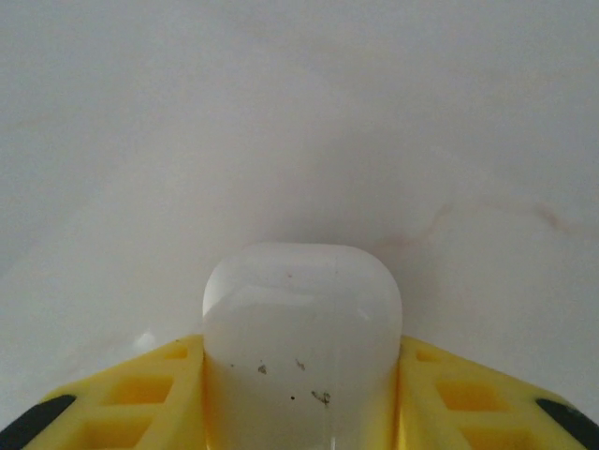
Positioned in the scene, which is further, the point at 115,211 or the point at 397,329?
the point at 115,211

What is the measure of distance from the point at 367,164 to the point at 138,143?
6.9 centimetres

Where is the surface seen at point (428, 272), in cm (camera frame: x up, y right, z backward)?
(-1.4, 3.8, -10.6)

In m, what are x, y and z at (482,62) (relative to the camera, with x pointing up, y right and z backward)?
(0.042, 0.048, -0.095)

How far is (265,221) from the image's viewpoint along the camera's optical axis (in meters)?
0.110

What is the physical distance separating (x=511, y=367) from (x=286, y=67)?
4.27 inches

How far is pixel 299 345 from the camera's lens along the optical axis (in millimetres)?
72

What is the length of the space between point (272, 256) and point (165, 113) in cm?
6.1

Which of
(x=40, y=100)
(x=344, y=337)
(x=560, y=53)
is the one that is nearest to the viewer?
(x=344, y=337)

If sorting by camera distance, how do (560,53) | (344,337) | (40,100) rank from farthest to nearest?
(40,100), (560,53), (344,337)

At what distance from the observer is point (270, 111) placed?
10.5 centimetres

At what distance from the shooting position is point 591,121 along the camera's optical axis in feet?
0.308

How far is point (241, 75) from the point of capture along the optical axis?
10.4 centimetres

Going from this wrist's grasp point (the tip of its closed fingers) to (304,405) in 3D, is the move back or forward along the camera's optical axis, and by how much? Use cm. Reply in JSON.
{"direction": "back", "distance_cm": 2.2}

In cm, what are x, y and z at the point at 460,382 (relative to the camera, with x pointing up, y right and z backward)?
(-2.9, 3.1, -6.9)

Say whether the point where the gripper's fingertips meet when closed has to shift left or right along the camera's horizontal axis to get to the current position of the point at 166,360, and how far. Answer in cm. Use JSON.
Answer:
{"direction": "left", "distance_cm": 2.9}

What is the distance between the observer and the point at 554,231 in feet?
0.326

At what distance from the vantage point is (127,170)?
11.4 cm

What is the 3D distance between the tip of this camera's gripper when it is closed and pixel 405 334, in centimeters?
3.5

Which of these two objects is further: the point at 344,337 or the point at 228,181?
the point at 228,181

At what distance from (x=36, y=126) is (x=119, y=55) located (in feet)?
0.119

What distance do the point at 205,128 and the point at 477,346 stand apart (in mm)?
103

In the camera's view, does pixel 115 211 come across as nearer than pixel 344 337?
No

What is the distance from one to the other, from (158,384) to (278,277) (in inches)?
1.20

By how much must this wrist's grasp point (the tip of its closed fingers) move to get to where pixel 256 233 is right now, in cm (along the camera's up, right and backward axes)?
(3.1, -1.4, -1.7)

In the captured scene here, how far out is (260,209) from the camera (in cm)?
11.0

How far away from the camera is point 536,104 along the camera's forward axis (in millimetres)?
95
